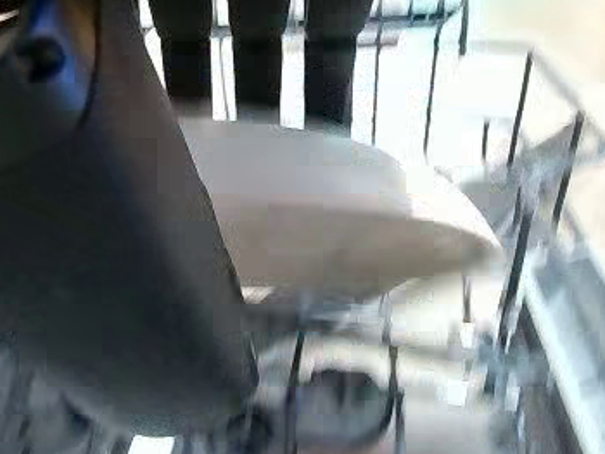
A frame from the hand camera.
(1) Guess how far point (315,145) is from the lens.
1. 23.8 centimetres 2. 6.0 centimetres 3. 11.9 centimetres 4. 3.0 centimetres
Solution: 3
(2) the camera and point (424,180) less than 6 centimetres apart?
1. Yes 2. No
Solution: 2
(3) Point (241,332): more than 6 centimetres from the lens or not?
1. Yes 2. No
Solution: 1
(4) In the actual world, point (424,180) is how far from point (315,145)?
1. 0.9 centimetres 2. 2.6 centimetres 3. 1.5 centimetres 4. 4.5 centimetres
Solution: 2
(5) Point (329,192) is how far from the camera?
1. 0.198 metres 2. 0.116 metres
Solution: 2
